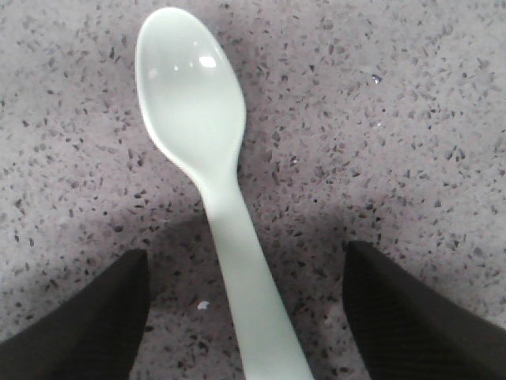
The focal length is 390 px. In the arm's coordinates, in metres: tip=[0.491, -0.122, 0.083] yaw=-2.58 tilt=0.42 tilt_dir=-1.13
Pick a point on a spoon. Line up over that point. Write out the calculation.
Spoon: at (188, 90)
Where the gripper would land: (240, 263)
Error right in the picture ≈ -0.018 m
Error up in the picture ≈ 0.060 m
Picture right, in the arm's axes = (cos(yaw), sin(yaw)) = (cos(-2.58), sin(-2.58)) = (-0.846, -0.533)
Picture up, in the arm's axes = (-sin(yaw), cos(yaw)) = (0.533, -0.846)
Move = error right × picture right + error up × picture up = -0.018 × (-0.846, -0.533) + 0.060 × (0.533, -0.846) = (0.047, -0.041) m
New position = tip + move = (0.491, -0.122) + (0.047, -0.041) = (0.538, -0.163) m
Length of the move = √(0.047² + (-0.041)²) = 0.062 m
Lined up to begin with (within 0.02 m)? 0.062 ≥ 0.02, so no
